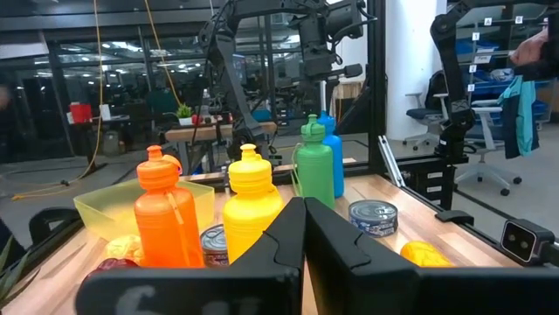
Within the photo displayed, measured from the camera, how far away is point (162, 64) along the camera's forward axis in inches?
162.06

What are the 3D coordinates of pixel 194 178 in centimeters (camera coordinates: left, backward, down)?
(25.5, -82.6, 5.1)

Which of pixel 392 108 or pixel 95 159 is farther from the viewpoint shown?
pixel 95 159

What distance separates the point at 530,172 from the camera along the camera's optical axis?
287.8 cm

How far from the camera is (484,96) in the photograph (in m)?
3.67

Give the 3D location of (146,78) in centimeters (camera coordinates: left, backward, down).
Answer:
(197.4, -410.6, -119.9)

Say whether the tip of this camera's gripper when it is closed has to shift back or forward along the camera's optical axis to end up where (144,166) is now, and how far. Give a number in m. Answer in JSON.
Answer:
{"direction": "forward", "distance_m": 0.227}

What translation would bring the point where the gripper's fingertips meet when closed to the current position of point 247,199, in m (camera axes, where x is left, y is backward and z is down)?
(0.047, -0.196, 0.022)

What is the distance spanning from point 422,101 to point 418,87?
0.21m

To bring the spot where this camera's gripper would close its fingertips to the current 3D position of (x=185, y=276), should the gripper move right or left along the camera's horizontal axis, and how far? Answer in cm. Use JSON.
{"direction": "left", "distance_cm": 2.2}

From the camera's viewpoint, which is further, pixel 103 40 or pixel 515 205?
pixel 103 40

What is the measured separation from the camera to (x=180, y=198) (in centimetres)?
35.4

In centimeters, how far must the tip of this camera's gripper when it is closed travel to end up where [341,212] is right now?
50.1

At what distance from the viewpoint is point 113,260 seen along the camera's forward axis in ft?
1.06

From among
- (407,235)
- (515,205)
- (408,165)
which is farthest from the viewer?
(515,205)

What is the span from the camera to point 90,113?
3878 millimetres

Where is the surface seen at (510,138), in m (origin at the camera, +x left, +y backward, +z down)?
(-1.871, -2.284, -0.178)

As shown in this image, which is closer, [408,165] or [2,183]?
[408,165]

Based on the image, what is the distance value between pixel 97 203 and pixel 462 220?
744mm

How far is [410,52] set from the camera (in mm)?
3675

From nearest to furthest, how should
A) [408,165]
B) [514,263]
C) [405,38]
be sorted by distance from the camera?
[514,263]
[408,165]
[405,38]

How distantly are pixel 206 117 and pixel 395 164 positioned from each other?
68.53 inches

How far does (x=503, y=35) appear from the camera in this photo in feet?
12.07

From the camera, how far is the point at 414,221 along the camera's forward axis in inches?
20.75

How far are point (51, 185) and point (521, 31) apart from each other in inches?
257.81

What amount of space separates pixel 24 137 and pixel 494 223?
5.75 metres

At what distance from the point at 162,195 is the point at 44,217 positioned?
0.43 meters
